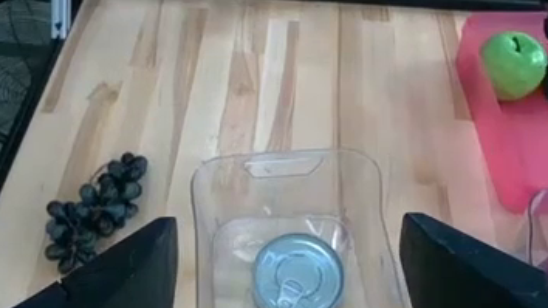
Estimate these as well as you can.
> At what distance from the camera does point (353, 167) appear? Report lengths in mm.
579 mm
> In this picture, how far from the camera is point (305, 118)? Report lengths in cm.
61.7 cm
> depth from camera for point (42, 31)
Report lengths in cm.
68.7 cm
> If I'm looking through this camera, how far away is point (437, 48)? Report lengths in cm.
69.5 cm
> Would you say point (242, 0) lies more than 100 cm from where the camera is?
no
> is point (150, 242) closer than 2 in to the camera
no
